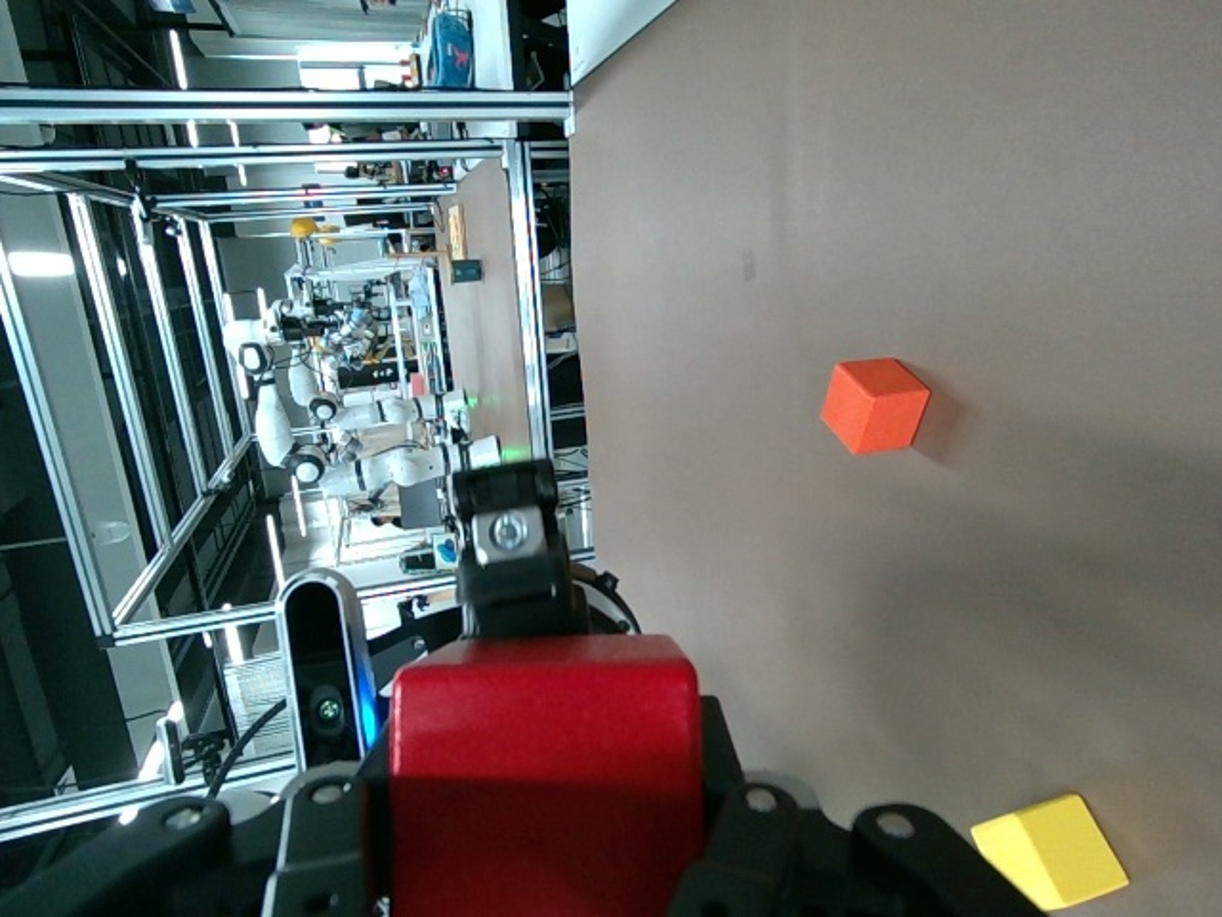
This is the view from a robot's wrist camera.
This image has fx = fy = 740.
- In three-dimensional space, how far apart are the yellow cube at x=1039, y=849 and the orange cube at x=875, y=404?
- 11.0 inches.
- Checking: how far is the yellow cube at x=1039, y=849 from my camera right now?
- 16.3 inches.
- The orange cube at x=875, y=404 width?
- 2.6 inches.
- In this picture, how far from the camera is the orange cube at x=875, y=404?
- 19.7 inches.
